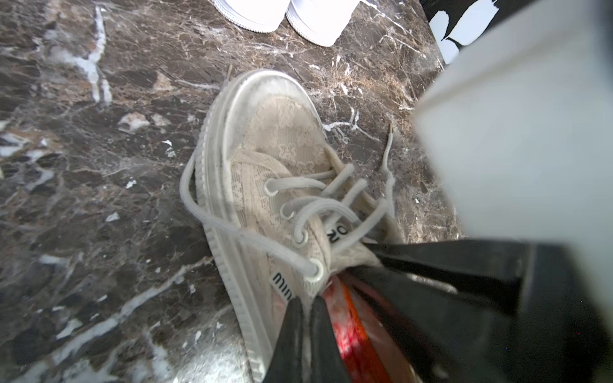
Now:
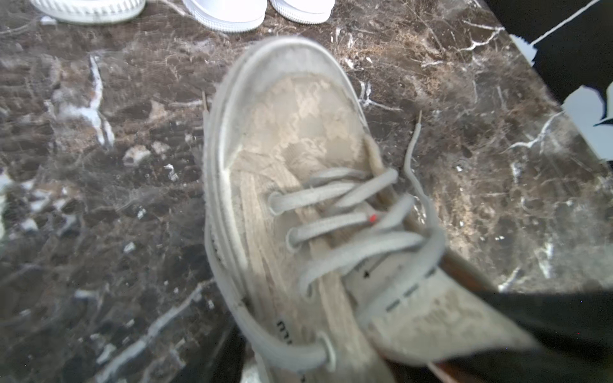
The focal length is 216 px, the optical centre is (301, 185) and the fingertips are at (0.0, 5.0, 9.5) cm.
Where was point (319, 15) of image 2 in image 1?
[324, 40]
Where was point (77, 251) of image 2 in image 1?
[49, 211]
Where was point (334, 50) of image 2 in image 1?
[333, 74]
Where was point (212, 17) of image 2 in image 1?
[231, 8]
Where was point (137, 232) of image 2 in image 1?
[124, 203]
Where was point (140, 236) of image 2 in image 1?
[126, 208]
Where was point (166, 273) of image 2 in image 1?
[150, 251]
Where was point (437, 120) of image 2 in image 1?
[405, 156]
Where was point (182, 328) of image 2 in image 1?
[159, 310]
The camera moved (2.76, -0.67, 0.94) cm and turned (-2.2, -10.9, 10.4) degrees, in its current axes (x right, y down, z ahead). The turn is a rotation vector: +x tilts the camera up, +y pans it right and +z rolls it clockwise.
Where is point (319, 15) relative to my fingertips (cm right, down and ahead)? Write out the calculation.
Match in image 1: (324, 40)
Lens distortion: small, but non-square pixels can throw off triangulation
Depth by eye ≈ 23.5 cm
Right of the camera ≈ 2.0 cm
Down from the camera ≈ -17.4 cm
From the fingertips = (right, down, depth) - fingertips = (2.0, -17.4, 23.5) - (0.0, 5.0, 9.5) = (2.0, -22.4, 14.0) cm
Is that point where the fingertips would close? no
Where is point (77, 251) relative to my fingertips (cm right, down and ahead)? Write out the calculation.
Match in image 1: (49, 211)
Lens distortion: small
With the camera's turn undone = (49, 211) rotated by (2.2, 10.9, -10.4) degrees = (136, 233)
Parallax in x = 136 - 77 = 59 px
Pixels from centre = 136 - 301 = -165 px
Depth = (focal length * move right - pixels from centre * move ahead) / parallax = (216 * 2.76 - (-165) * 0.94) / 59 = (596.16 - (-155.1)) / 59 = 751.26 / 59 = 12.7 cm
Right of the camera ≈ -13.2 cm
Down from the camera ≈ 3.6 cm
From the fingertips = (right, down, depth) - fingertips = (-13.2, 3.6, 12.7) - (0.0, 5.0, 9.5) = (-13.2, -1.4, 3.2) cm
Is that point where the fingertips would close? no
